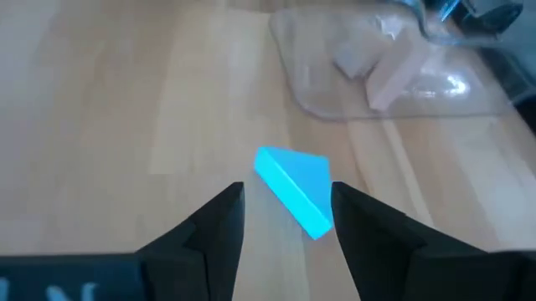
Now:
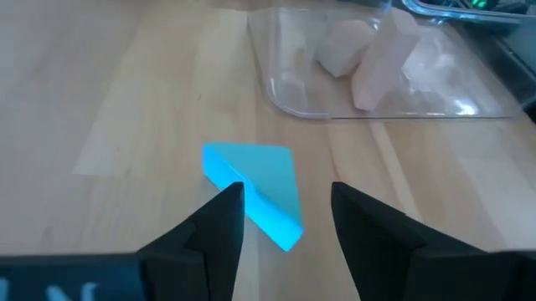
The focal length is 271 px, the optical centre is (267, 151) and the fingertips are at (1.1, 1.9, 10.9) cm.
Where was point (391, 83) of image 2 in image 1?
[403, 89]
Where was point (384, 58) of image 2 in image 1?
[398, 68]
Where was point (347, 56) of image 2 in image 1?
[363, 61]
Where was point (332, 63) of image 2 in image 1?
[349, 66]
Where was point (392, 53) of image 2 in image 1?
[405, 65]
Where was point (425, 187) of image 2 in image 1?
[429, 178]
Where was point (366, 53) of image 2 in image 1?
[381, 60]
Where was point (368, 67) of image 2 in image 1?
[382, 74]
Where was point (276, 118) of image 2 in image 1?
[304, 118]
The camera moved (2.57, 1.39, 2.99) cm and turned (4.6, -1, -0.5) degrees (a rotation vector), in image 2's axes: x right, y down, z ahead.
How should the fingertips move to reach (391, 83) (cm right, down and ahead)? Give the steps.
In image 1: (403, 89)
Lens distortion: small
With the camera's turn undone = (403, 89) rotated by (-4.6, 1, 0.5) degrees = (407, 112)
Parallax in y = 112 − 83 = 29 px
Pixels from centre = 112 − 151 = -39 px
Depth = (focal length × move down − pixels from centre × move ahead) / parallax = (271 × 1.39 − (-39) × 2.99) / 29 = (376.69 − (-116.61)) / 29 = 493.3 / 29 = 17.0 cm
Right of the camera = (x − centre x) × depth / focal length = (391 − 267) × 17.0 / 271 = 7.8 cm
Down from the camera = (y − centre y) × depth / focal length = (83 − 151) × 17.0 / 271 = -4.3 cm
From the fingertips = (right, down, depth) − fingertips = (7.8, -4.3, 17.0) − (1.1, 1.9, 10.9) = (6.7, -6.2, 6.1) cm
If I closed now, would that point be between the fingertips? no
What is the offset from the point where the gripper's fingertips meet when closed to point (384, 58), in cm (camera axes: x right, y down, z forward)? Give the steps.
In image 1: (398, 68)
Lens distortion: small
With the camera's turn undone = (398, 68) rotated by (-4.6, 1, 0.5) degrees = (402, 92)
Parallax in y = 92 − 58 = 34 px
Pixels from centre = 92 − 151 = -59 px
Depth = (focal length × move down − pixels from centre × move ahead) / parallax = (271 × 1.39 − (-59) × 2.99) / 34 = (376.69 − (-176.41)) / 34 = 553.1 / 34 = 16.3 cm
Right of the camera = (x − centre x) × depth / focal length = (384 − 267) × 16.3 / 271 = 7.0 cm
Down from the camera = (y − centre y) × depth / focal length = (58 − 151) × 16.3 / 271 = -5.6 cm
From the fingertips = (right, down, depth) − fingertips = (7.0, -5.6, 16.3) − (1.1, 1.9, 10.9) = (5.9, -7.5, 5.4) cm
If I closed now, would that point be between the fingertips? no
